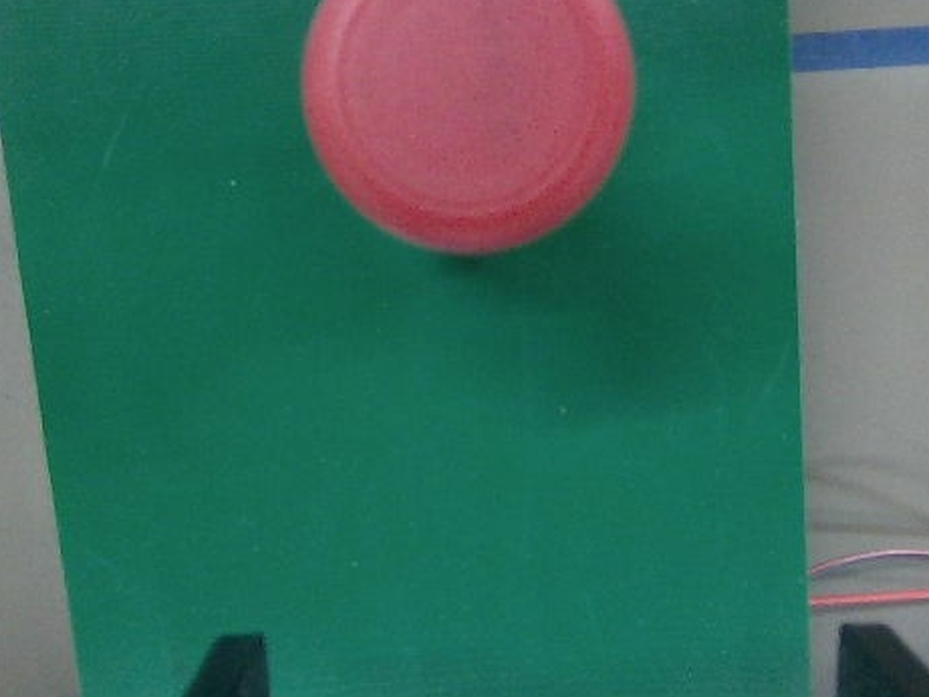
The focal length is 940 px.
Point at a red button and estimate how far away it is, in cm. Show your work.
Pixel: (470, 79)
Endpoints: (303, 84), (633, 84)
Size in the image = 633 - 303 = 330 px
Physical size ≈ 4.9 cm
Distance = focal length * physical size / size in the image = 940 * 4.9 / 330 = 14.0 cm
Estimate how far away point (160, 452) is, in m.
0.182
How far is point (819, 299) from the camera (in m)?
0.254
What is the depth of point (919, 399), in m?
0.258
